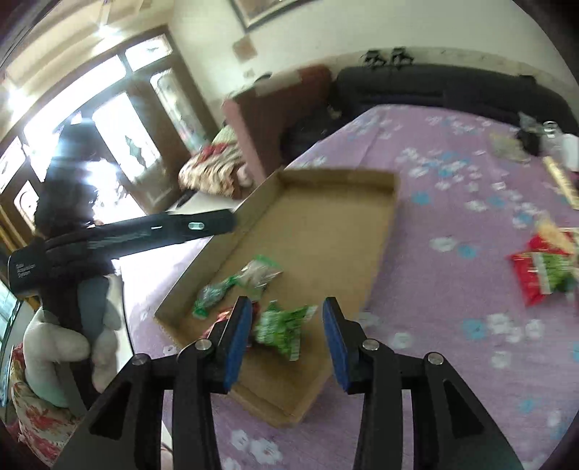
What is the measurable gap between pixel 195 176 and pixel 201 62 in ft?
5.52

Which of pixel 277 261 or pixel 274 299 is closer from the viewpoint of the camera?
pixel 274 299

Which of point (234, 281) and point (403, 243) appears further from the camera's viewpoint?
point (234, 281)

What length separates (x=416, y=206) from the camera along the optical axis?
9.68 inches

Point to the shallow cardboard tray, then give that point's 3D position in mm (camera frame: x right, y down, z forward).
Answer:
(326, 231), at (47, -15, 266)

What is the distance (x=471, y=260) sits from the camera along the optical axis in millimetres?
169

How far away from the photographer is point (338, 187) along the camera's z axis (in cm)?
31.1

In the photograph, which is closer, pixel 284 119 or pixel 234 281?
pixel 234 281

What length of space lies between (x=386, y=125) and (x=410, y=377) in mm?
549

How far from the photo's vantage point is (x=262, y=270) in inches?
9.06

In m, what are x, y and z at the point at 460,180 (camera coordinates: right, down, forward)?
(0.255, -0.093, 0.243)

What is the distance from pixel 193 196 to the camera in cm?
249.6

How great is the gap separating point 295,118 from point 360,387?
154.3 cm

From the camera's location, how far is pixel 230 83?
2115 millimetres

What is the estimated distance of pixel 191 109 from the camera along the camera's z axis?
2468 mm

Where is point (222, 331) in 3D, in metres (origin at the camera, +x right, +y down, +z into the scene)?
(-0.027, 0.036, 0.086)

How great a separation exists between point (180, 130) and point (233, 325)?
3.20 metres

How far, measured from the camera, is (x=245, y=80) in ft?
6.48
